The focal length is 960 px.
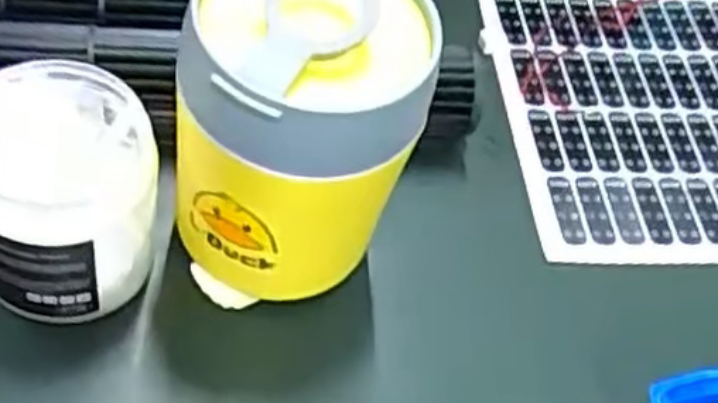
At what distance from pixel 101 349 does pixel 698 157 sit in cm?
32.6

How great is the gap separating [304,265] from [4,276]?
117mm

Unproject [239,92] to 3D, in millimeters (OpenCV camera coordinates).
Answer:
(-38, -35, 306)

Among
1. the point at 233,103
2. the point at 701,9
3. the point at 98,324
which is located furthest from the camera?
the point at 701,9

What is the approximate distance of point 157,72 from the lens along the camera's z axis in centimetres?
43.1

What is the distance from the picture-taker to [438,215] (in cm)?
45.9

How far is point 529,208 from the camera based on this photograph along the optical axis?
468mm

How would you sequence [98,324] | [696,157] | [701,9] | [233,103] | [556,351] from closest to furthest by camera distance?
[233,103], [98,324], [556,351], [696,157], [701,9]

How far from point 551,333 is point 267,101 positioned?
0.636 feet

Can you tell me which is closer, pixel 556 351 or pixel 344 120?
pixel 344 120

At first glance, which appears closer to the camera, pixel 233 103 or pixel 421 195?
pixel 233 103

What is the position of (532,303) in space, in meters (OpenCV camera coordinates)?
(0.078, 0.047, 0.441)

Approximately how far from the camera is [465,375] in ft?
1.357

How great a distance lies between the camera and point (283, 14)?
0.329 metres

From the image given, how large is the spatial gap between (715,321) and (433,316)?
135 mm

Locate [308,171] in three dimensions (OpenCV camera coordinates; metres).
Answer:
(-0.017, -0.010, 0.330)

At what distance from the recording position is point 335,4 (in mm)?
337

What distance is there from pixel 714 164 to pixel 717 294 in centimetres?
8.6

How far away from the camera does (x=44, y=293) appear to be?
0.364 m

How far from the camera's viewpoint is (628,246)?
473 mm

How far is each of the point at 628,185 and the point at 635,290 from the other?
0.199 ft

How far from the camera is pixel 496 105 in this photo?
478 mm

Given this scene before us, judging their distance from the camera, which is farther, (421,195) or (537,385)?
(421,195)
